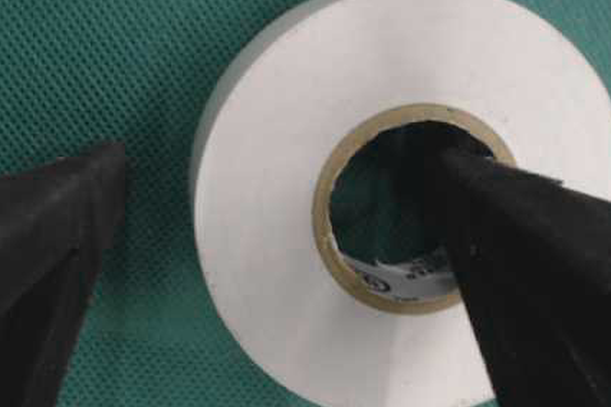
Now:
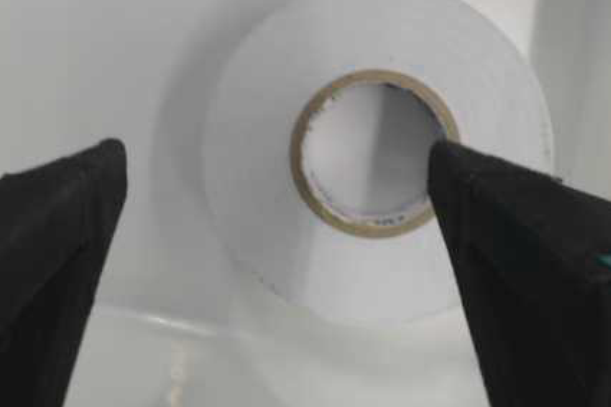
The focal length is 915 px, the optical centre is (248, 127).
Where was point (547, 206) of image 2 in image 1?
on the gripper
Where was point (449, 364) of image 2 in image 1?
out of view
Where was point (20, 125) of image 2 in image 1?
out of view
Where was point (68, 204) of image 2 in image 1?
on the gripper
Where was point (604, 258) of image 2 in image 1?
on the gripper
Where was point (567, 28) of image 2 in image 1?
out of view
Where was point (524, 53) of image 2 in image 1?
out of view
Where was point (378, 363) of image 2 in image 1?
out of view
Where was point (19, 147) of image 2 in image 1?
out of view
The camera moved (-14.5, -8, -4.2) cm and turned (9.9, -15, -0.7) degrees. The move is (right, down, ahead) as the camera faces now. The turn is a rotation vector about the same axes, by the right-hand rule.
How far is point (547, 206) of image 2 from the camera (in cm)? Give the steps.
Same point in image 1: it moves with the camera, so can't triangulate
Depth by eye ~ 11.9 cm
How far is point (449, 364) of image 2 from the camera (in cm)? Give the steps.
Same point in image 1: out of view, so can't triangulate
Depth by eye ~ 21.6 cm
